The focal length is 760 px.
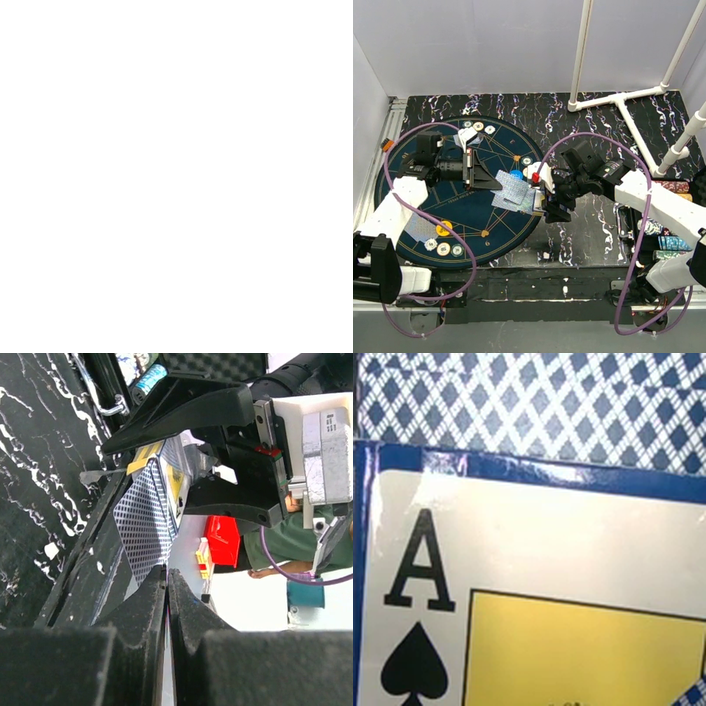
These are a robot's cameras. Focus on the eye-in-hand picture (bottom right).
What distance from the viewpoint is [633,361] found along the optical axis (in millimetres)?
93

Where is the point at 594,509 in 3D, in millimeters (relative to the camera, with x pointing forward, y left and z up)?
(94, -8, 2)

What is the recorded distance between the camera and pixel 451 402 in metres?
0.10

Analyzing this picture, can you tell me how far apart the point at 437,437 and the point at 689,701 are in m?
0.05

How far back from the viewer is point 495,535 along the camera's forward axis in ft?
0.32

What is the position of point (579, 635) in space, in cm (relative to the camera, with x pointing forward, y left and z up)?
(9.6, -0.6, -1.3)

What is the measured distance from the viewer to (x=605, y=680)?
0.314 ft

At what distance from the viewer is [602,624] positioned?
0.10 m

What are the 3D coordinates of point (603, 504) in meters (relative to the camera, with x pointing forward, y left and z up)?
(0.094, -0.009, 0.003)

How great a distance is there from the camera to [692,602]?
9.3 centimetres

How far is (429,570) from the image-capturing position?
9.8 cm

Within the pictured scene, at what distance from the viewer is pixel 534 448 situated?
9.5 cm

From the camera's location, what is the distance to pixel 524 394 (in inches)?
3.76
